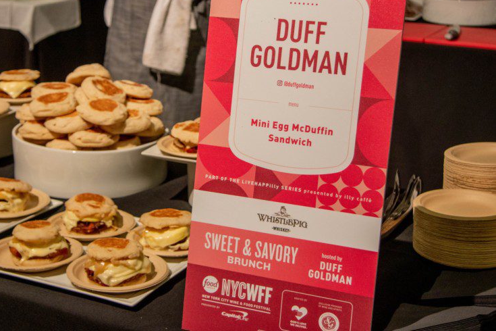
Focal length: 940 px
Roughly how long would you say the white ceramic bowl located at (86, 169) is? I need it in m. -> 0.29
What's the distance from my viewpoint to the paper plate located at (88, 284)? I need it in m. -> 1.40
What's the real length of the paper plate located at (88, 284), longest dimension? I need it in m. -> 0.15
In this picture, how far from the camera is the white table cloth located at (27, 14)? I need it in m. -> 3.45
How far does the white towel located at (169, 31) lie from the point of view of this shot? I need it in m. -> 2.89
